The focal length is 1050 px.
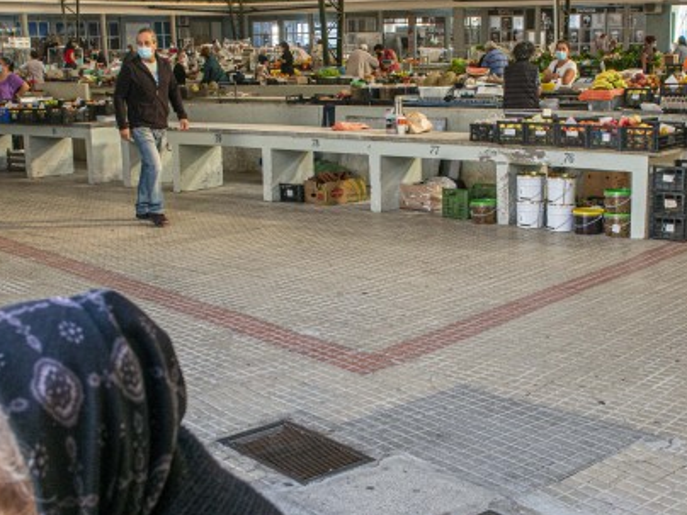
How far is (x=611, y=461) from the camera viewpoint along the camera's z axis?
14.5 feet

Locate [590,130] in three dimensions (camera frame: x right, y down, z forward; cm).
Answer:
(222, -114, 939)

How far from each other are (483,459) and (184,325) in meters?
2.80

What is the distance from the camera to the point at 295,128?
500 inches

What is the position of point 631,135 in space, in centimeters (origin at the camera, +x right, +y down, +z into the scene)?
(252, -107, 913)

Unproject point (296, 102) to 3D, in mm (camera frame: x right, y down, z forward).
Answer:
(-645, -2143, 14666)

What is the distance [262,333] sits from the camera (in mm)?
6499

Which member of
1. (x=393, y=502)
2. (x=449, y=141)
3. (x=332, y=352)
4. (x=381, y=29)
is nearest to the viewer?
(x=393, y=502)

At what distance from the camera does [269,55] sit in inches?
1137

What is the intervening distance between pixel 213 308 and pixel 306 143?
4649 millimetres

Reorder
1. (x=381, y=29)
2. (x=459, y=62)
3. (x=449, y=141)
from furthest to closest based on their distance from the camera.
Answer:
(x=381, y=29) → (x=459, y=62) → (x=449, y=141)

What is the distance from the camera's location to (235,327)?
21.9ft

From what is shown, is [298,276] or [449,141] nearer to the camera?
[298,276]

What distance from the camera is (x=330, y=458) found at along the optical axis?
14.9 ft

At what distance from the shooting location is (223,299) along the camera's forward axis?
738 centimetres

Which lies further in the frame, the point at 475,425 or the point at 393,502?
the point at 475,425

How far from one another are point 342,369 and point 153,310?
72.7 inches

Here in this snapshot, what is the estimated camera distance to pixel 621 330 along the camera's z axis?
6358 mm

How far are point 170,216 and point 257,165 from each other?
4340 millimetres

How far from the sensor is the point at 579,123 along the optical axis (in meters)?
9.45

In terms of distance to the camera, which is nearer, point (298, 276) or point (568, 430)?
point (568, 430)

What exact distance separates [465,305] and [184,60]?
19.8m

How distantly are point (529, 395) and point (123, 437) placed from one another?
436 centimetres
